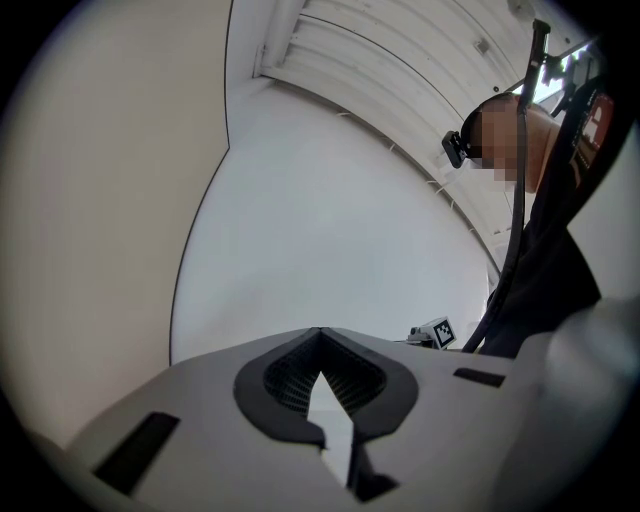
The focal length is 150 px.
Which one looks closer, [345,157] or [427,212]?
[345,157]

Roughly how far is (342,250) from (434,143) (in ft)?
5.301

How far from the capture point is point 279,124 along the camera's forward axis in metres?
0.817

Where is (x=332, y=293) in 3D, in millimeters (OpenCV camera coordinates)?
(68, 171, 688)

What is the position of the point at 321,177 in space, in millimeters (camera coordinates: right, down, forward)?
(22, -465, 828)

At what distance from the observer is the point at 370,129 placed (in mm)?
1206

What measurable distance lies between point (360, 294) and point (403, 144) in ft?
4.735

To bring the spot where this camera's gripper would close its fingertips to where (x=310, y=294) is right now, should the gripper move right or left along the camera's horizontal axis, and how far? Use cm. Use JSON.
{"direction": "left", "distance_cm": 4.0}

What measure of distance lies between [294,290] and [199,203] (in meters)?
0.565

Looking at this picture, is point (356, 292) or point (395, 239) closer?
point (356, 292)

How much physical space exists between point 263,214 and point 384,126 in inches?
52.99

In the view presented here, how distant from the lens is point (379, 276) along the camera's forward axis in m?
0.815

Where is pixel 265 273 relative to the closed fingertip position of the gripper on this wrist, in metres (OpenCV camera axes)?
(-0.222, 0.016, 0.489)

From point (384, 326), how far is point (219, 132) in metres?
1.261

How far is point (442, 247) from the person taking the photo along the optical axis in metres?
1.200

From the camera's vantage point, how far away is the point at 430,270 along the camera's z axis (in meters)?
1.035

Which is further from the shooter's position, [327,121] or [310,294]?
[327,121]

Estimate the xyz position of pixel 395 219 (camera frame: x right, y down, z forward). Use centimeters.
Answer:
(55.2, -26.5, 99.1)

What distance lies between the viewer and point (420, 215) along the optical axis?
1.155 meters

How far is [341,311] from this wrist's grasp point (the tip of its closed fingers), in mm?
618

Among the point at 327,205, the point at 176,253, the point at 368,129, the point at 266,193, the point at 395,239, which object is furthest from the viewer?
the point at 368,129

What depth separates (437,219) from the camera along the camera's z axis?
1.289 meters

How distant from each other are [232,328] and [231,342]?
5.6cm

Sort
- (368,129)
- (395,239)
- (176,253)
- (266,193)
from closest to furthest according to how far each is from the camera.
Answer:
(176,253), (266,193), (395,239), (368,129)

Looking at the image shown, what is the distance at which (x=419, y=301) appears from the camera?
35.66 inches

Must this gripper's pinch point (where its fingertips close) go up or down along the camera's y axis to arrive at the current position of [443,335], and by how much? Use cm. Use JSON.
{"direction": "down", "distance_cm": 13.6}

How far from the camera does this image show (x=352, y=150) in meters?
1.016
